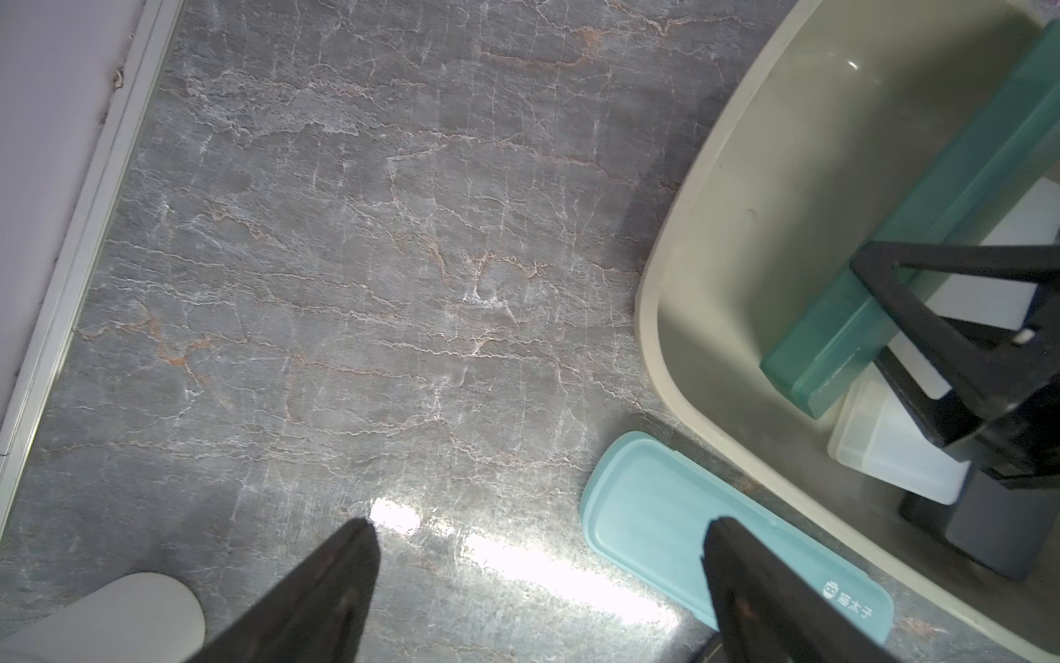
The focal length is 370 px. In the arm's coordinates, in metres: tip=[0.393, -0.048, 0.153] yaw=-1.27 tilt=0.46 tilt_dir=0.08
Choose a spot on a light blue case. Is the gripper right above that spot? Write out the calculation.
Light blue case: pixel (653, 500)
Spot straight below the gripper: (510, 407)
Error right in the picture ≈ 0.086 m
Error up in the picture ≈ -0.053 m
Picture right, in the arm's axes = (cos(yaw), sin(yaw)) = (cos(-1.27), sin(-1.27)) = (0.296, -0.955)
Picture up, in the arm's axes = (-sin(yaw), cos(yaw)) = (0.955, 0.296)
Move = error right × picture right + error up × picture up = 0.086 × (0.296, -0.955) + (-0.053) × (0.955, 0.296) = (-0.025, -0.098) m
Target = tip + move = (0.393, -0.048) + (-0.025, -0.098) = (0.368, -0.146) m
Length of the move = √((-0.025)² + (-0.098)²) = 0.101 m
Lined up (within 0.02 m)? 0.101 ≥ 0.02, so no
